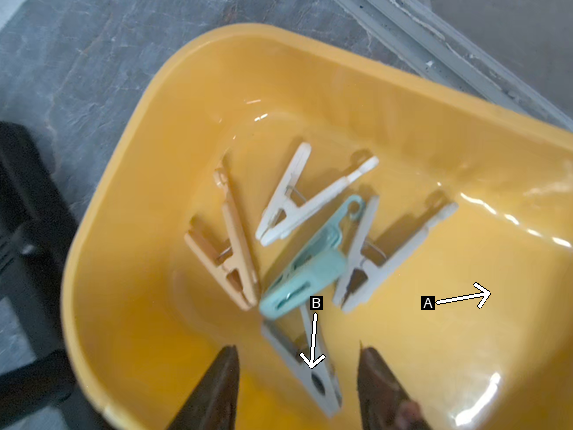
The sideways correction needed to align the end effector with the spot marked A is 9 centimetres to the right.
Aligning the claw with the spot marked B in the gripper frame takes 0 centimetres to the right and 6 centimetres down.
